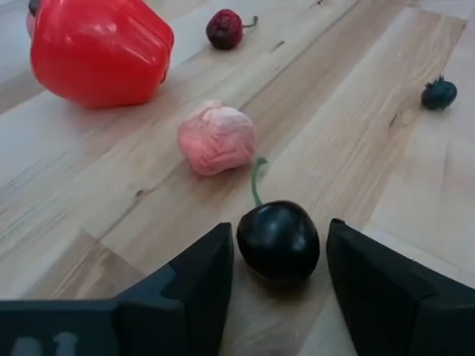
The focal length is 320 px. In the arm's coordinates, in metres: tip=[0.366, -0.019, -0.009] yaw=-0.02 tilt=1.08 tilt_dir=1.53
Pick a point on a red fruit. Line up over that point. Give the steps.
Red fruit: at (223, 30)
Where the gripper would land: (277, 237)
Offset right in the image ≈ -0.026 m
Offset up in the image ≈ 0.138 m
Image right, in the arm's axes = (cos(yaw), sin(yaw)) = (cos(-0.02), sin(-0.02)) = (1.000, -0.020)
Image up, in the arm's axes = (-sin(yaw), cos(yaw)) = (0.020, 1.000)
Move = offset right × image right + offset up × image up = -0.026 × (1.000, -0.020) + 0.138 × (0.020, 1.000) = (-0.023, 0.139) m
New position = tip + move = (0.366, -0.019) + (-0.023, 0.139) = (0.343, 0.120) m
Length of the move = √((-0.023)² + 0.139²) = 0.141 m
Lined up to begin with (within 0.02 m)? 0.141 ≥ 0.02, so no
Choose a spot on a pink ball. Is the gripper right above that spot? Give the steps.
Pink ball: at (217, 132)
Where the gripper would land: (277, 237)
Offset right in the image ≈ -0.023 m
Offset up in the image ≈ 0.035 m
Image right, in the arm's axes = (cos(yaw), sin(yaw)) = (cos(-0.02), sin(-0.02)) = (1.000, -0.020)
Image up, in the arm's axes = (-sin(yaw), cos(yaw)) = (0.020, 1.000)
Move = offset right × image right + offset up × image up = -0.023 × (1.000, -0.020) + 0.035 × (0.020, 1.000) = (-0.022, 0.035) m
New position = tip + move = (0.366, -0.019) + (-0.022, 0.035) = (0.344, 0.016) m
Length of the move = √((-0.022)² + 0.035²) = 0.041 m
Lined up (within 0.02 m)? 0.041 ≥ 0.02, so no
